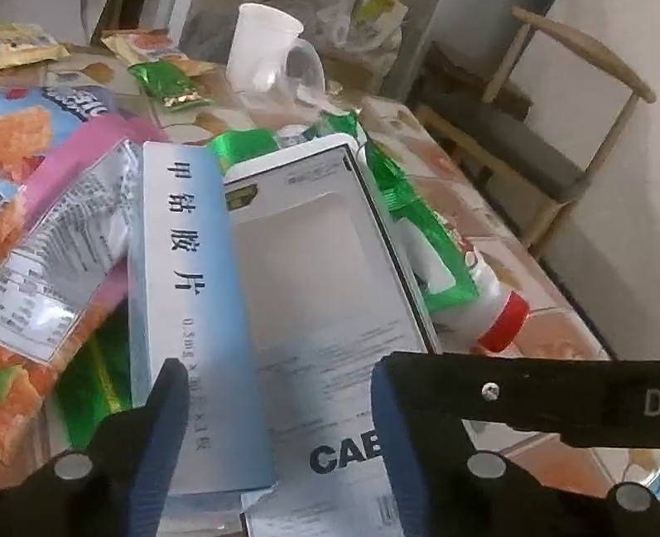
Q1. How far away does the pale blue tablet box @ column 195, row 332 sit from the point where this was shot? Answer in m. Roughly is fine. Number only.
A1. 0.14

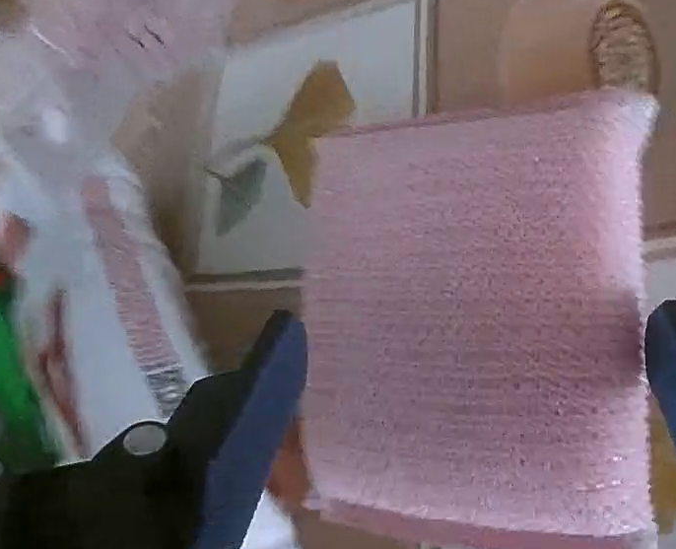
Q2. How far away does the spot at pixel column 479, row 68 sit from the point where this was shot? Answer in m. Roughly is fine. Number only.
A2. 0.17

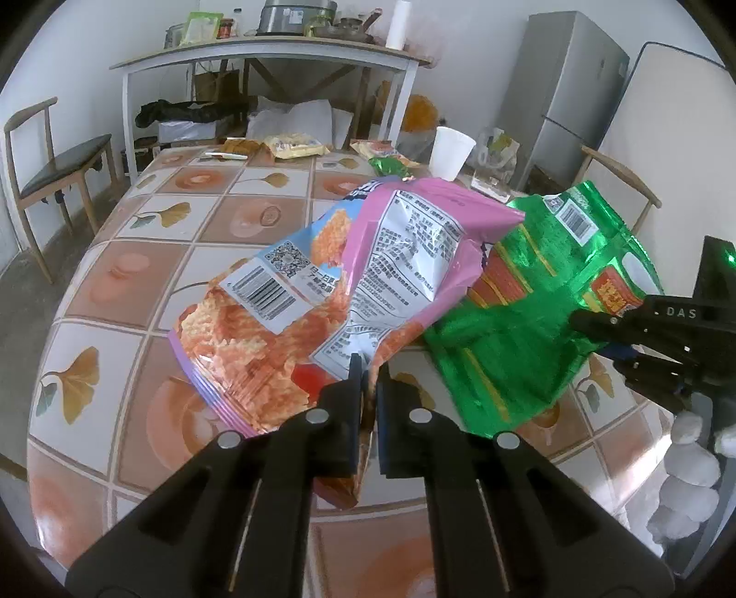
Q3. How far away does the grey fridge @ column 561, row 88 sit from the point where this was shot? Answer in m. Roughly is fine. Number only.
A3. 1.08

